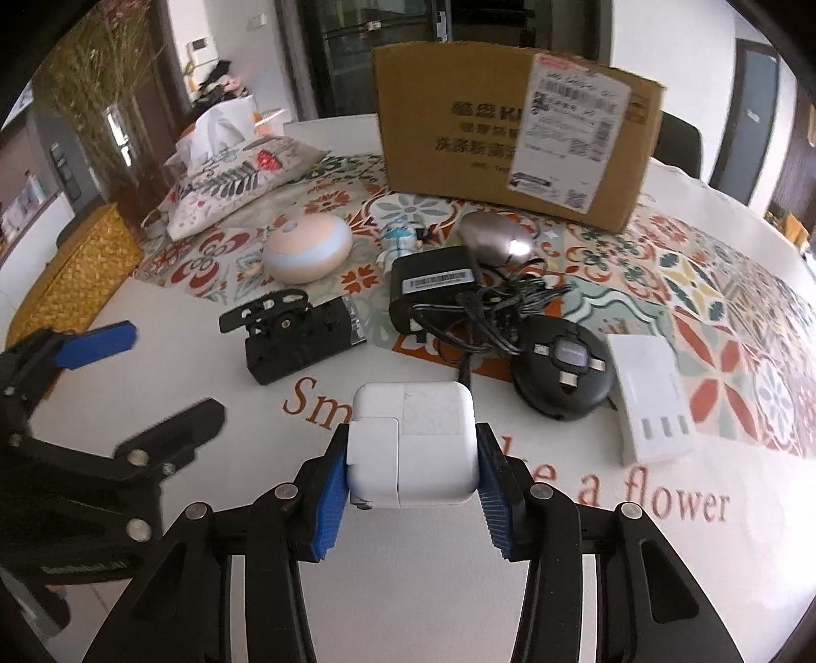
Assuming the axes x right, y up, z backward, what is the location of the small figurine in inches relative to the camera?
Answer:
(-0.3, 3.1, -8.1)
Determine the 3D coordinates of the white battery charger in the camera frame, defined as x right, y up, z backward, and express them in inches.
Answer:
(5.0, -1.1, -5.0)
camera frame is x right, y up, z backward. where is the metallic mouse, in inches?
Answer:
(2.2, 2.9, -7.5)
pos of the white square power adapter relative to cam, x right, y up, z backward, in inches
Answer:
(0.0, -1.2, -3.9)
xyz of the black clamp mount relative to the camera, in inches, axes x right, y up, z backward.
Answer:
(-2.5, 0.3, -6.2)
